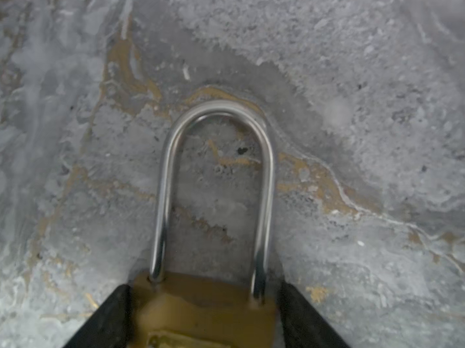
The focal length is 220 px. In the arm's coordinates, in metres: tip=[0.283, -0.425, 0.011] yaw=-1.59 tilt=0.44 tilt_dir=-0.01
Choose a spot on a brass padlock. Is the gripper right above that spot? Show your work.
Brass padlock: pixel (196, 328)
Where the gripper would land: (204, 299)
Error right in the picture ≈ -0.003 m
Error up in the picture ≈ -0.004 m
Picture right, in the arm's axes = (cos(yaw), sin(yaw)) = (cos(-1.59), sin(-1.59)) = (-0.019, -1.000)
Picture up, in the arm's axes = (-sin(yaw), cos(yaw)) = (1.000, -0.019)
Move = error right · picture right + error up · picture up = -0.003 · (-0.019, -1.000) + (-0.004) · (1.000, -0.019) = (-0.004, 0.003) m
New position = tip + move = (0.283, -0.425) + (-0.004, 0.003) = (0.279, -0.422) m
Length of the move = √((-0.004)² + 0.003²) = 0.005 m
Lined up (within 0.02 m)? 0.005 < 0.02, so yes
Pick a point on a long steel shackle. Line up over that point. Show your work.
Long steel shackle: pixel (217, 109)
Where the gripper would land: (204, 299)
Error right in the picture ≈ 0.006 m
Error up in the picture ≈ 0.076 m
Picture right, in the arm's axes = (cos(yaw), sin(yaw)) = (cos(-1.59), sin(-1.59)) = (-0.019, -1.000)
Picture up, in the arm's axes = (-sin(yaw), cos(yaw)) = (1.000, -0.019)
Move = error right · picture right + error up · picture up = 0.006 · (-0.019, -1.000) + 0.076 · (1.000, -0.019) = (0.076, -0.007) m
New position = tip + move = (0.283, -0.425) + (0.076, -0.007) = (0.359, -0.432) m
Length of the move = √(0.076² + (-0.007)²) = 0.076 m
Lined up before the move (within 0.02 m)? 0.076 ≥ 0.02, so no
